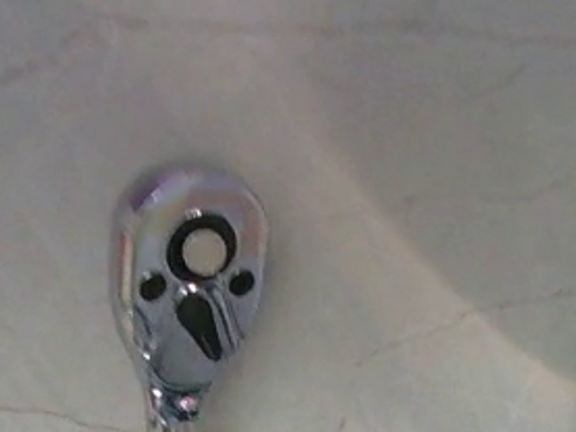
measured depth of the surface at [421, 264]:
15 cm.
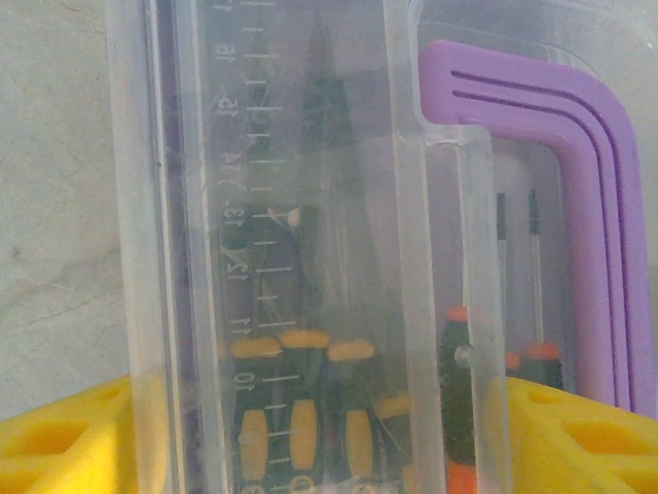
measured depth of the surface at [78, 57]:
18 cm.
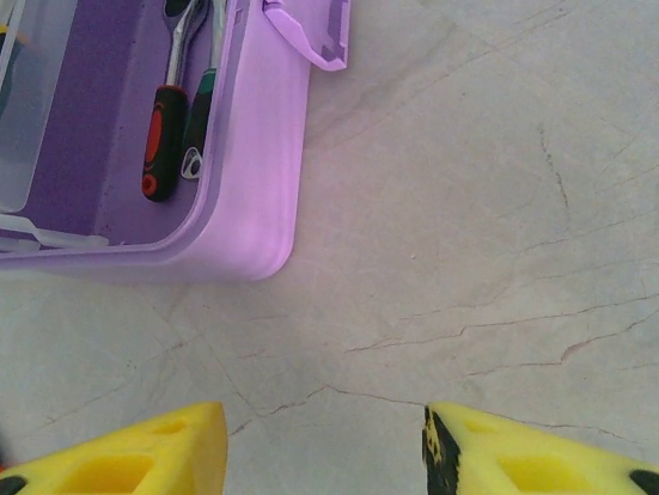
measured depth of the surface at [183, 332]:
23 cm.
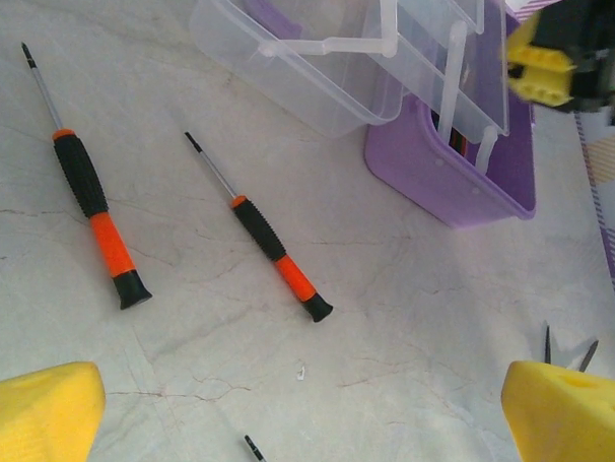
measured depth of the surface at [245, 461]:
21 cm.
